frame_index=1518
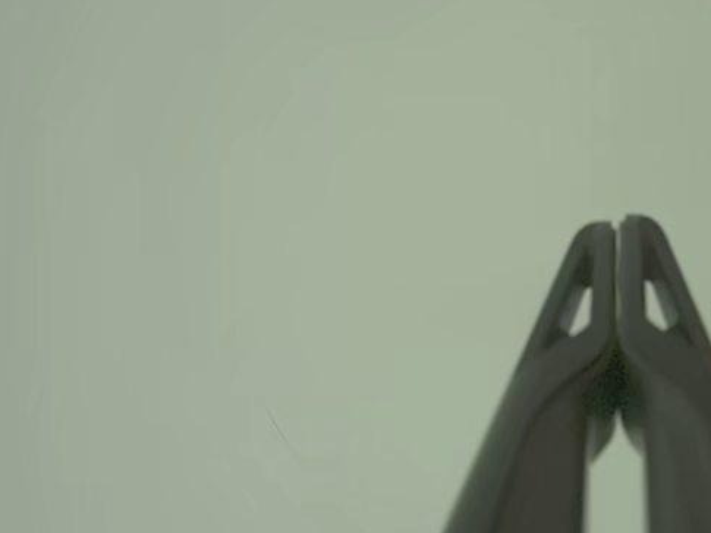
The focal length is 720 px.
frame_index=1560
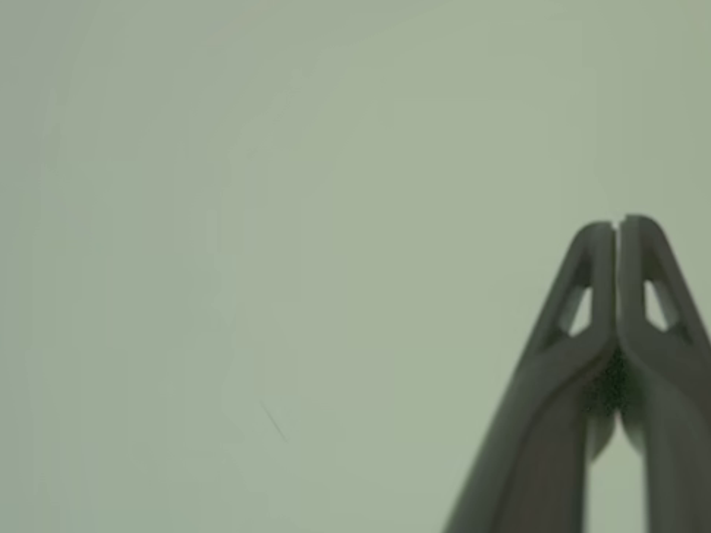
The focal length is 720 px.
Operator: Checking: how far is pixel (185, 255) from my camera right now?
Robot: It's 0.677 m away.
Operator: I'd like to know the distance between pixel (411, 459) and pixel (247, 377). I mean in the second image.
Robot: Just about 0.199 m.
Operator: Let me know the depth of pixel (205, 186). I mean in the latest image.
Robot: About 0.632 m from the camera.
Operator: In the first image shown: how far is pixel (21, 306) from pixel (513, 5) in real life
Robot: It comes to 0.503 m.
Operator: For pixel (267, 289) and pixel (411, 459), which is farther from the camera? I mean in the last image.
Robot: Pixel (411, 459) is more distant.
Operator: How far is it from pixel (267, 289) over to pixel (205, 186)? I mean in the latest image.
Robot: Approximately 0.112 m.
